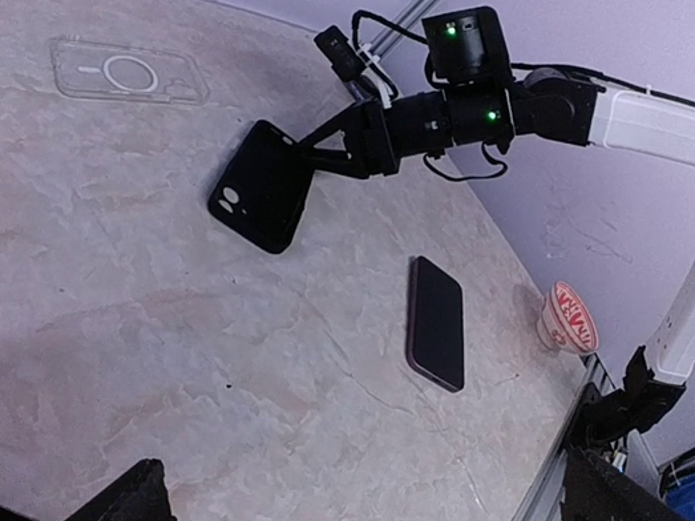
The surface at column 396, row 0 — depth in metres?
0.800 metres
Tell me which of the surface at column 456, row 371 and the surface at column 247, row 209 sits nearer to the lens.
the surface at column 247, row 209
Depth estimate for the surface at column 471, row 469, please. Report lengths in metres.
0.380 metres
Kindly provide the distance between the surface at column 247, row 209 and the surface at column 456, row 371. Report lengths in metres.
0.245 metres
What depth does the camera see the surface at column 473, row 114 at in metres?
0.389 metres
